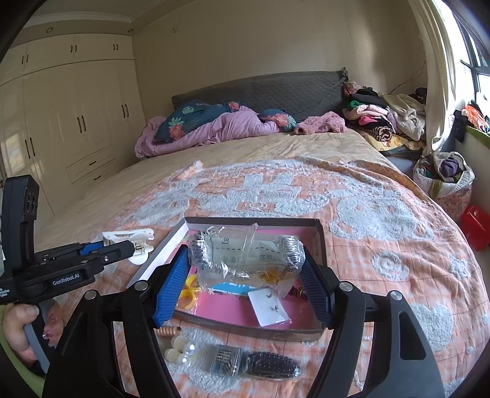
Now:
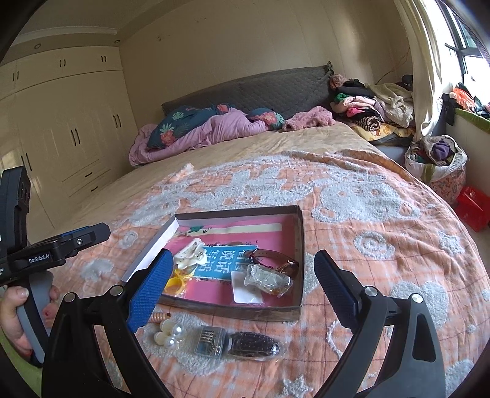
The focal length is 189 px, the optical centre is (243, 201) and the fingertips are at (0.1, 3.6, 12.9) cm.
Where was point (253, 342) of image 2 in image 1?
[273, 363]
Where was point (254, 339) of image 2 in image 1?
[273, 360]
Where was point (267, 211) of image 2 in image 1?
[285, 222]
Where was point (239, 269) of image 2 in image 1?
[256, 284]
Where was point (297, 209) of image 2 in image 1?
[316, 223]
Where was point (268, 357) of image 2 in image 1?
[287, 378]
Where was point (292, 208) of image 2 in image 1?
[312, 222]
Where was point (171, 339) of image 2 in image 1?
[183, 357]
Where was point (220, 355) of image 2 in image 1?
[236, 375]
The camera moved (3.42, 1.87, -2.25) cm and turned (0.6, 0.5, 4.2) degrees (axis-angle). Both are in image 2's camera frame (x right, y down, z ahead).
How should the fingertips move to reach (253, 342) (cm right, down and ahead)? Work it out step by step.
Match in image 1: (273, 363)
Lens distortion: too large to triangulate
Depth by eye: about 17.1 cm
Right of the camera: about 1.2 cm
Down from the camera: about 16.2 cm
From the fingertips = (right, down, depth) - fingertips = (1.2, 16.2, 17.1) - (0.1, 3.6, 12.9) = (1.1, 12.6, 4.2) cm
Would the fingertips close on that exact spot? no
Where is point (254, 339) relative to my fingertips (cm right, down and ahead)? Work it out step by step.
Match in image 1: (273, 360)
Lens distortion: too large to triangulate
Depth by eye: about 17.5 cm
Right of the camera: about 1.3 cm
Down from the camera: about 16.1 cm
From the fingertips = (right, down, depth) - fingertips = (1.3, 16.1, 17.5) - (0.1, 3.6, 12.9) = (1.2, 12.5, 4.6) cm
Would the fingertips close on that exact spot? no
